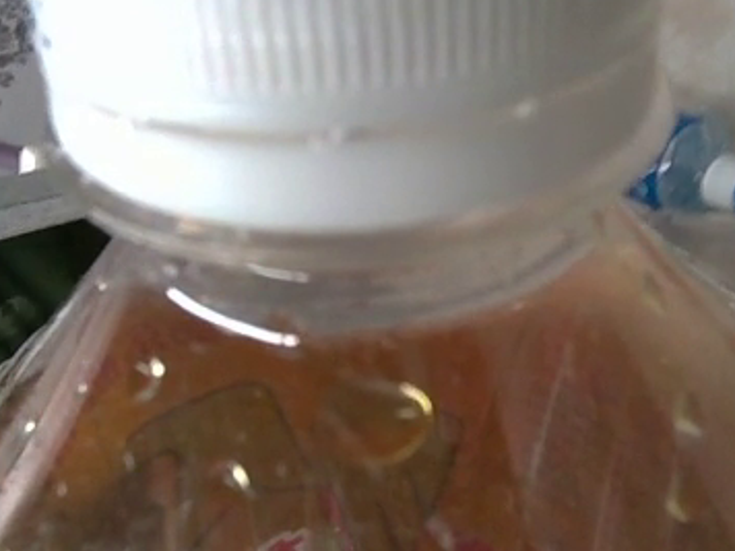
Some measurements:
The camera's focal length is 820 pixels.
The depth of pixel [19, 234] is 170 millimetres.
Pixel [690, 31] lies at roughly 564 millimetres from the camera.
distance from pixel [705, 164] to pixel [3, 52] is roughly 616 millimetres
